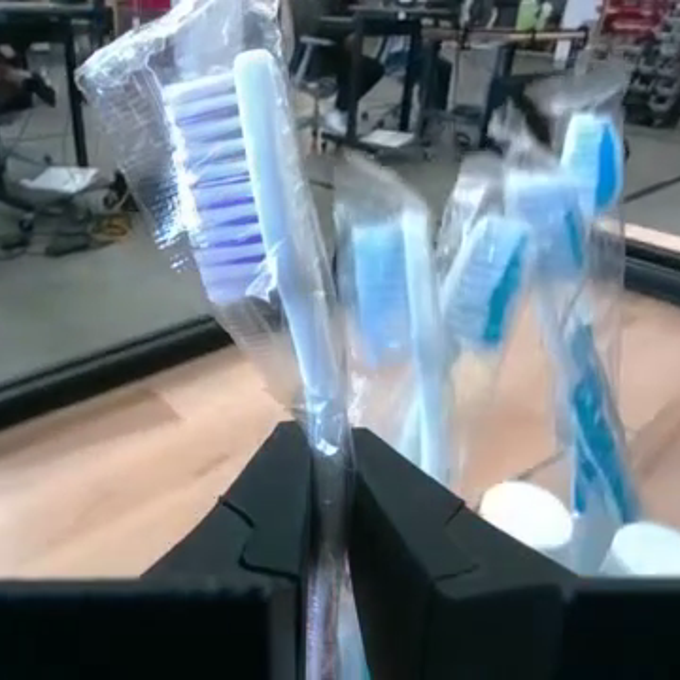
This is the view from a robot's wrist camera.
### What direction, left or right, puts the gripper in line with the blue-and-white toothbrush at (246,210)?
The blue-and-white toothbrush at (246,210)? left.

### Looking through the wrist camera, do I go up or down to face the blue-and-white toothbrush at (246,210) head-on?
Move up in the image.

### What's the camera's distance to the blue-and-white toothbrush at (246,210) (cm)?
Roughly 9.7 centimetres.

